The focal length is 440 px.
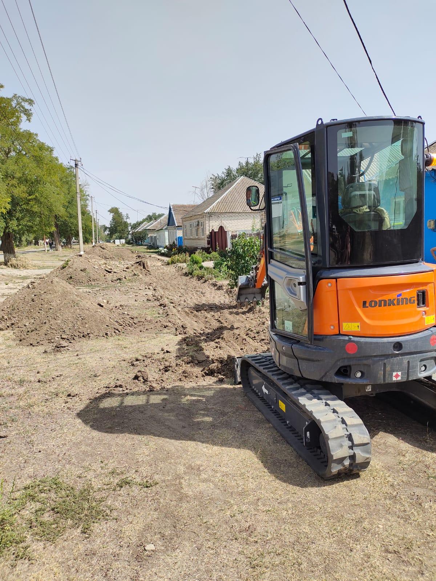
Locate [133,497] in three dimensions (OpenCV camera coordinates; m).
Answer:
(-0.76, 1.86, 3.90)

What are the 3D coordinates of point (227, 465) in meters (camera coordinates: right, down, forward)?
(0.10, 1.76, 4.40)

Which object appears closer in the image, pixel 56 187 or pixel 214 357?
pixel 214 357

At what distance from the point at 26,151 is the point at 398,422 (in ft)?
108

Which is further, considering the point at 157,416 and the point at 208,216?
the point at 208,216

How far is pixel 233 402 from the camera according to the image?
6.01 m

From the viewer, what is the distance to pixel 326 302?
4.08 m

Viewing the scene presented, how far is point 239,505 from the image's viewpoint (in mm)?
3748

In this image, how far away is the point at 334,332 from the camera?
4113 mm

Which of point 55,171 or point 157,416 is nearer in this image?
point 157,416

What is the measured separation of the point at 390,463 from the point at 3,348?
26.9 feet

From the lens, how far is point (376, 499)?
3.74m

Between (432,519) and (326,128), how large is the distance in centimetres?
340

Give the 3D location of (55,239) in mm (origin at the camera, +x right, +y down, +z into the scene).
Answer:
(-21506, -6791, 57812)

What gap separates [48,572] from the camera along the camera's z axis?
305cm

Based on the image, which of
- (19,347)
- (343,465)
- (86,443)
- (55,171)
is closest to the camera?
(343,465)

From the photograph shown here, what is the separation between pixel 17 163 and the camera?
2992 centimetres

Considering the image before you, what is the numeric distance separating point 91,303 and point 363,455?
955 cm

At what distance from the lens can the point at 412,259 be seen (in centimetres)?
418

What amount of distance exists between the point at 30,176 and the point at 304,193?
2972 cm

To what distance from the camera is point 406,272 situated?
4035 mm

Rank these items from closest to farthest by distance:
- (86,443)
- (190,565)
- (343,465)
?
1. (190,565)
2. (343,465)
3. (86,443)

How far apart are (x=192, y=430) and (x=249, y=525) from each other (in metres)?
1.85
